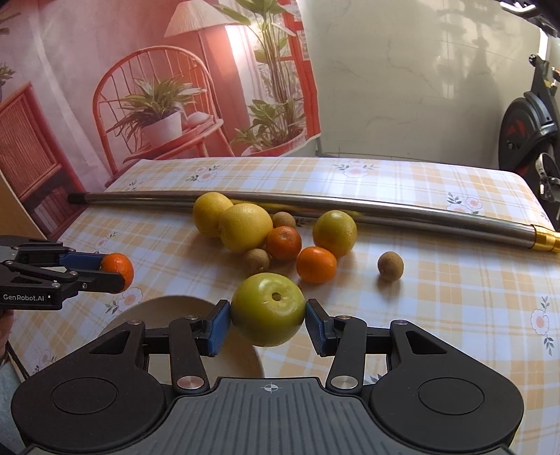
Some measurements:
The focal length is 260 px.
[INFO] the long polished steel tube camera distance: 0.274 m
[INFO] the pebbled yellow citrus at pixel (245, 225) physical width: 0.057 m
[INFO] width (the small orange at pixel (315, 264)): 0.038 m
